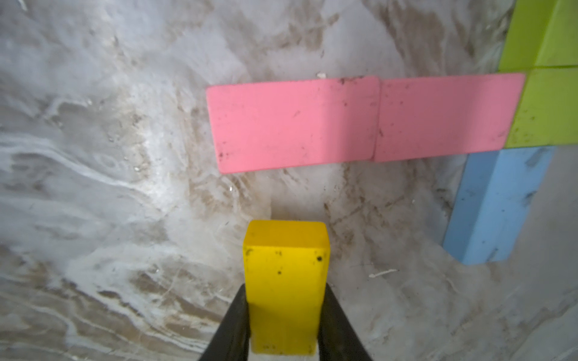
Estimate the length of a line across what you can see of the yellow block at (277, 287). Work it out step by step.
Real size ≈ 3.0 cm
Opposite edges: (245, 286), (324, 289)
Size in pixels = √((324 − 245)² + (289 − 286)²) = 79 px
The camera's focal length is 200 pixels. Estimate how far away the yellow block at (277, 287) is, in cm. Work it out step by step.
Depth = focal length × real size ÷ size in pixels = 200 × 3.0 ÷ 79 = 7.6 cm
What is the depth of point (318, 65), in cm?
8.1
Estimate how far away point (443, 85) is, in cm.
7.5
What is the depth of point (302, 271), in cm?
7.4
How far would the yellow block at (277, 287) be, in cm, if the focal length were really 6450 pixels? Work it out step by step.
Depth = focal length × real size ÷ size in pixels = 6450 × 3.0 ÷ 79 = 244.9 cm
